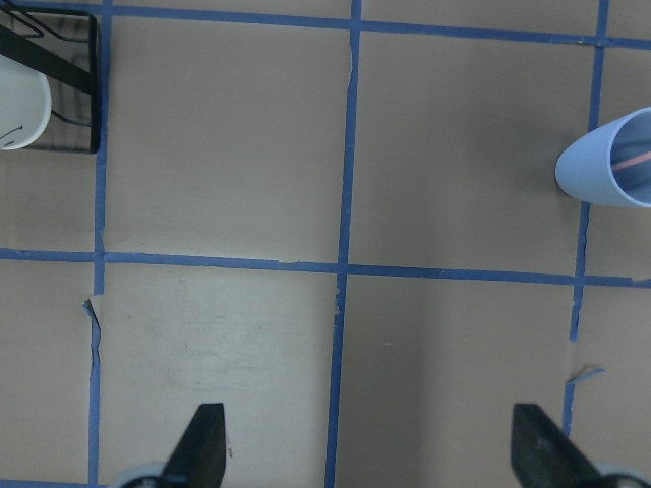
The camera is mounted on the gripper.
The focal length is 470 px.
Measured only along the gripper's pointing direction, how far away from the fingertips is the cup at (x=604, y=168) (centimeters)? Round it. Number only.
23
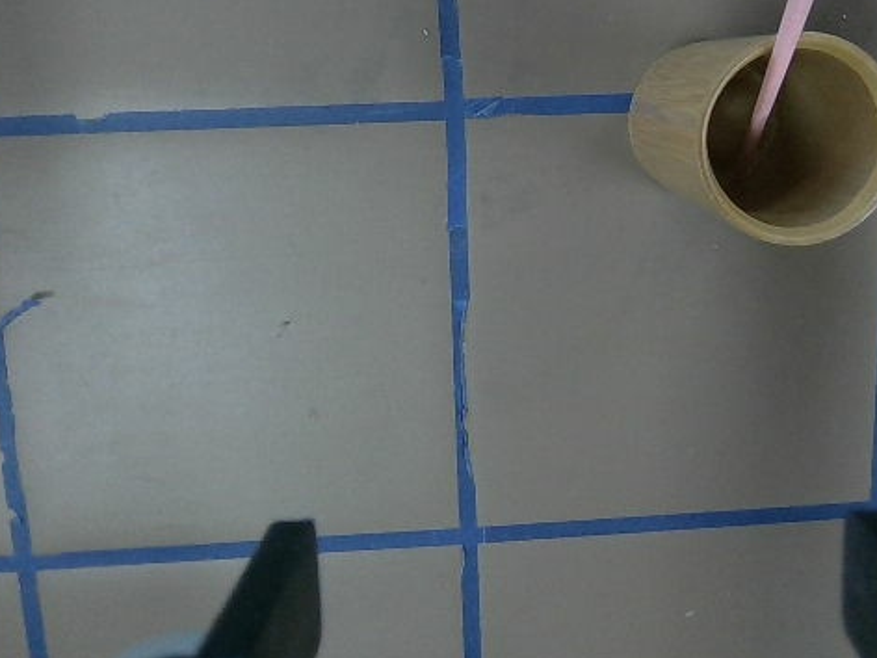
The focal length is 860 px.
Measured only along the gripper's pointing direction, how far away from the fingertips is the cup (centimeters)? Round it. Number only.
23
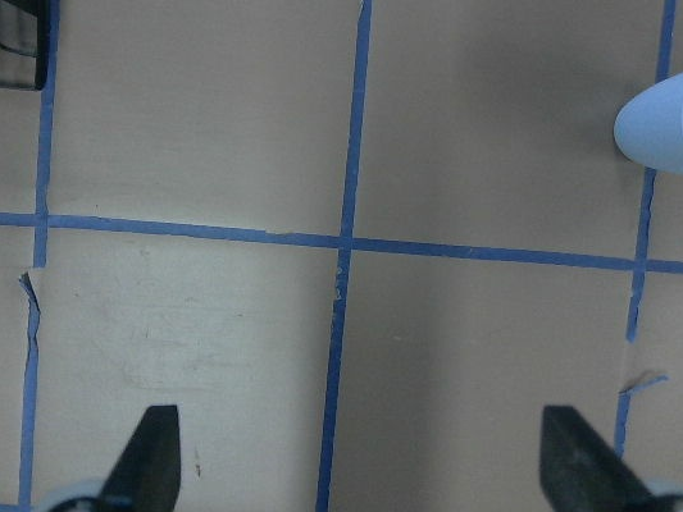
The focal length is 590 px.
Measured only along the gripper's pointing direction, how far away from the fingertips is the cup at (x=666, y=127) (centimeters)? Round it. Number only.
25
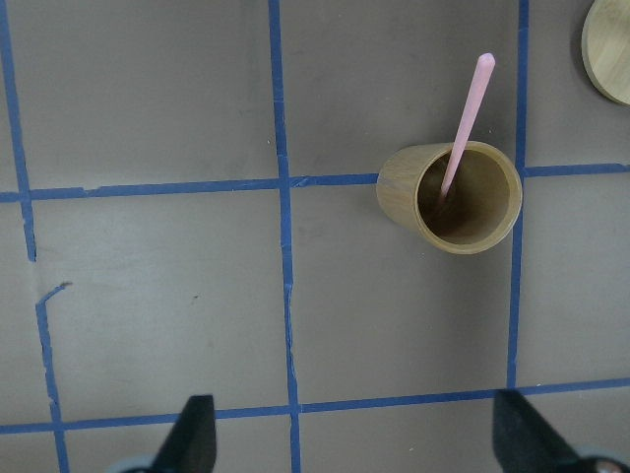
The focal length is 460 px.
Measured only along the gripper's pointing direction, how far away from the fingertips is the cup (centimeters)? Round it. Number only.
23
